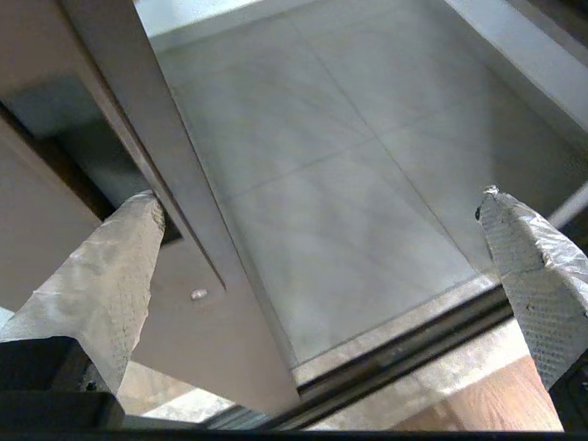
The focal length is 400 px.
farthest of the floor track at (417, 350) and pixel (219, 29) = pixel (219, 29)
closest to lens, pixel (215, 73) or pixel (373, 359) = pixel (373, 359)
distance camera to pixel (284, 141) (cm) = 153
est. distance the floor track at (417, 350) to pixel (373, 359) (cm) = 13
dist pixel (554, 108) to pixel (198, 64) (cm) = 142
pixel (198, 64) camera range (cm) = 170
depth of pixel (554, 108) (cm) = 150
